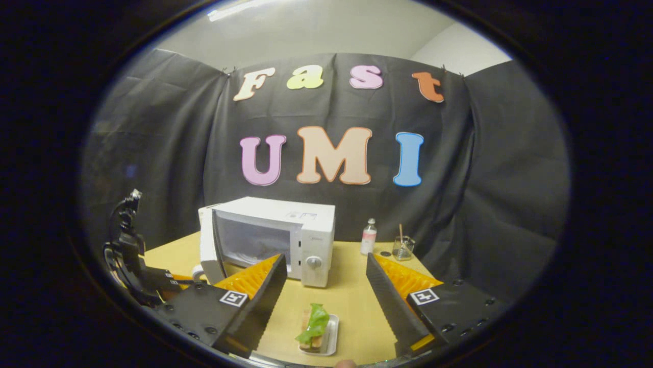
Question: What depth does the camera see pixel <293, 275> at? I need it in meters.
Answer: 0.460 meters

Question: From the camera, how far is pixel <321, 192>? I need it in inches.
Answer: 32.7 inches

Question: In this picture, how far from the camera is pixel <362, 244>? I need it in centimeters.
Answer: 69.6 centimeters

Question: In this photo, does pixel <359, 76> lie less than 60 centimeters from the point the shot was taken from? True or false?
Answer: false

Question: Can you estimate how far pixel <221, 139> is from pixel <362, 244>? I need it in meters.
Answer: 1.119 meters

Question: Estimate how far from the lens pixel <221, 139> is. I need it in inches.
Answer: 35.2 inches

